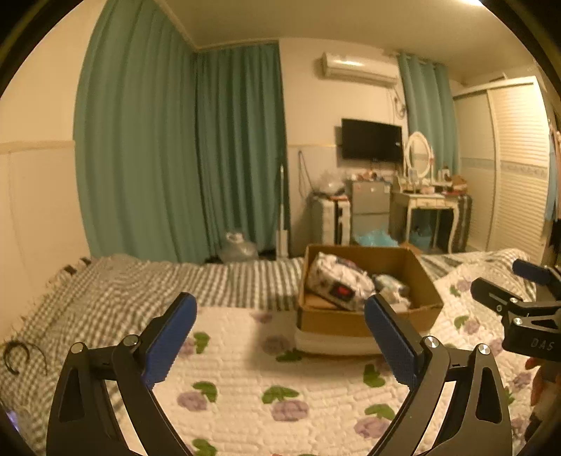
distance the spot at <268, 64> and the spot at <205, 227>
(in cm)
188.8 centimeters

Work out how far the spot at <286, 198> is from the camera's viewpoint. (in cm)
216.6 centimeters

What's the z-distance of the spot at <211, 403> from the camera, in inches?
8.8 inches

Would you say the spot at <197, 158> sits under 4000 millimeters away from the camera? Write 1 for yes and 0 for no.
1

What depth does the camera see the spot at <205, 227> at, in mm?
2171 millimeters

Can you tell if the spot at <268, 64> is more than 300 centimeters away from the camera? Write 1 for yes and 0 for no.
0

